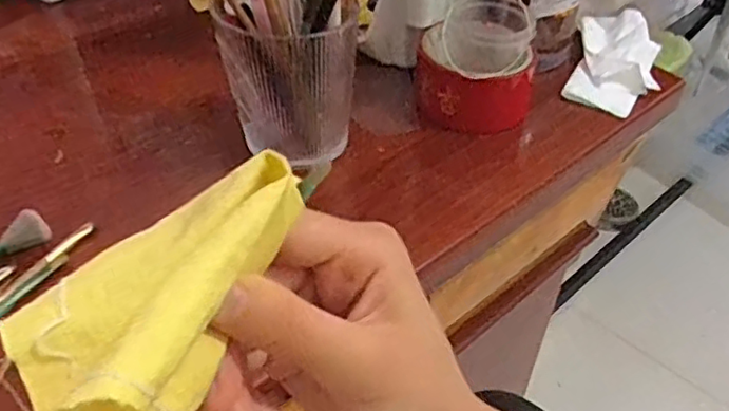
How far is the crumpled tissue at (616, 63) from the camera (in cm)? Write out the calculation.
Edges: (623, 9), (623, 118)
Real size ≈ 9.5 cm
Size in pixels = 118 − 9 = 109 px
Focal length ≈ 650 px
Depth = focal length × real size ÷ size in pixels = 650 × 9.5 ÷ 109 = 56.7 cm
